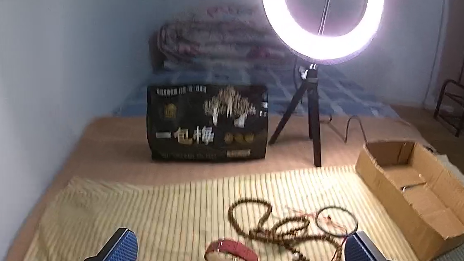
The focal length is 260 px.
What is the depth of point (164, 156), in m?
0.49
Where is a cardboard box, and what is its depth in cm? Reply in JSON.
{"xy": [436, 213], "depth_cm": 36.0}
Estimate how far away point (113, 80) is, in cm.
72.6
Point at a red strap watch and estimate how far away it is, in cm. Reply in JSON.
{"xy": [228, 256], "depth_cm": 27.7}
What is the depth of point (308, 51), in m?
0.41
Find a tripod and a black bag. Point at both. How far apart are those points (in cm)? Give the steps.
Tripod: pixel (310, 75), depth: about 45.2 cm
Black bag: pixel (193, 122), depth: about 46.9 cm
Offset across the image: about 23.9 cm
Depth offset = 46.9 - 45.2 = 1.7 cm
Total distance = sqrt(offset across the image^2 + depth offset^2) = sqrt(23.9^2 + 1.7^2) = 24.0 cm
